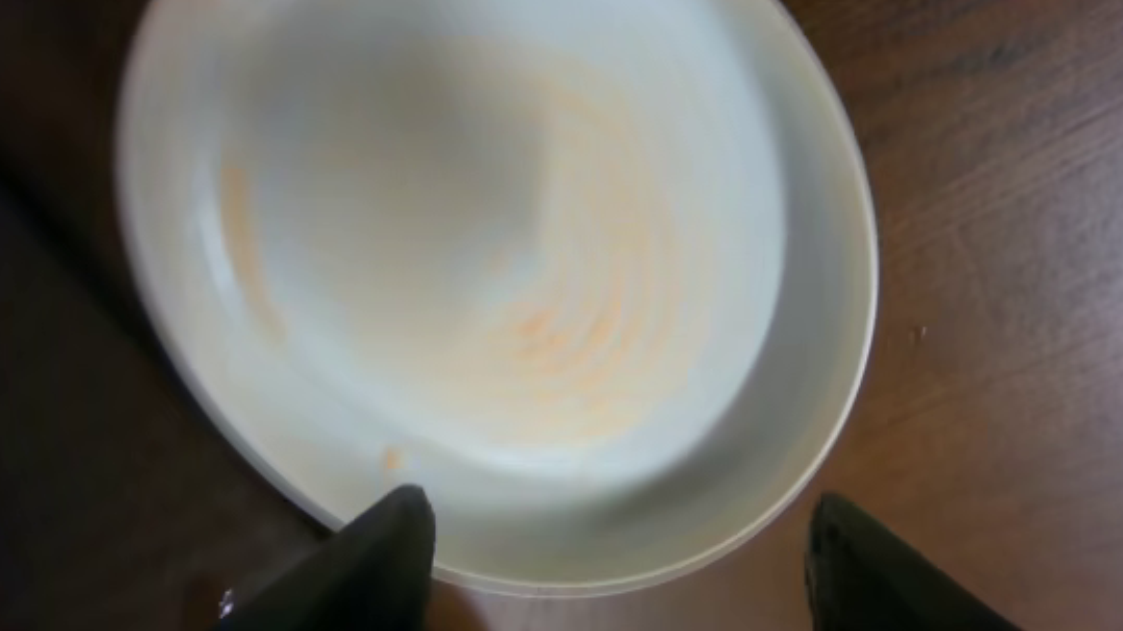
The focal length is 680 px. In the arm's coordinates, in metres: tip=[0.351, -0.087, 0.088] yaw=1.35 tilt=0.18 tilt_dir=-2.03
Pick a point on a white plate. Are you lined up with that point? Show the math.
White plate: at (498, 200)
Spot straight below the gripper: (677, 271)
Error right in the picture ≈ -0.049 m
Error up in the picture ≈ 0.018 m
Picture right, in the arm's axes = (cos(yaw), sin(yaw)) = (cos(1.35), sin(1.35)) = (0.219, 0.976)
Picture up, in the arm's axes = (-sin(yaw), cos(yaw)) = (-0.976, 0.219)
Move = error right * picture right + error up * picture up = -0.049 * (0.219, 0.976) + 0.018 * (-0.976, 0.219) = (-0.028, -0.044) m
Goal = tip + move = (0.351, -0.087) + (-0.028, -0.044) = (0.323, -0.131) m
Length of the move = sqrt((-0.028)^2 + (-0.044)^2) = 0.052 m
Lined up (within 0.02 m)? 0.052 >= 0.02, so no
